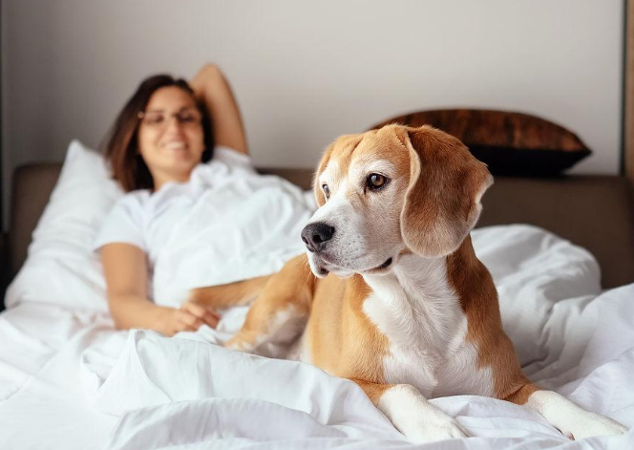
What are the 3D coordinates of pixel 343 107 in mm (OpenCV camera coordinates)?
(113, -508, 2939)

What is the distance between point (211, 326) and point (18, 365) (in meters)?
0.47

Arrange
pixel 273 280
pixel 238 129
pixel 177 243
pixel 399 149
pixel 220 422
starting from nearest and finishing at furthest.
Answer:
pixel 220 422 → pixel 399 149 → pixel 273 280 → pixel 177 243 → pixel 238 129

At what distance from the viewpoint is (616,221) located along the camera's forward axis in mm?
2425

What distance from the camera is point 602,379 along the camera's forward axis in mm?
1255

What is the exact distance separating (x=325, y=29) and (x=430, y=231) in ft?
6.48

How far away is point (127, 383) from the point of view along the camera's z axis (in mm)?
1223

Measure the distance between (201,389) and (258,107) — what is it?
1988 mm

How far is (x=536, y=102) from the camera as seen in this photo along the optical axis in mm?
2888

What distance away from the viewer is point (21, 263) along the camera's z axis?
2402 millimetres

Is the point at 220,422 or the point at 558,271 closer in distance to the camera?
the point at 220,422

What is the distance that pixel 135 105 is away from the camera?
2.44 metres

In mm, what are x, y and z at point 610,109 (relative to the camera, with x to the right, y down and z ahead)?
(1241, -488, 2883)

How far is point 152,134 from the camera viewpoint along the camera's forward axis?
7.78ft

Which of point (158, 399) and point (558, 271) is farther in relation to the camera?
point (558, 271)

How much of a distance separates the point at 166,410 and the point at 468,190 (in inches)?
24.0

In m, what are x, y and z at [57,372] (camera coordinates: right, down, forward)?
(-0.58, 0.33, 1.51)

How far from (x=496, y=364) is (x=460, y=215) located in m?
0.30

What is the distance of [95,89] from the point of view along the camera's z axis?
117 inches

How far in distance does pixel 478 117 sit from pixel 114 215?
4.53 feet

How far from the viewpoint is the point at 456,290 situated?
1.24 meters

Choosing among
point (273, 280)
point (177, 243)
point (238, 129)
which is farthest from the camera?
point (238, 129)
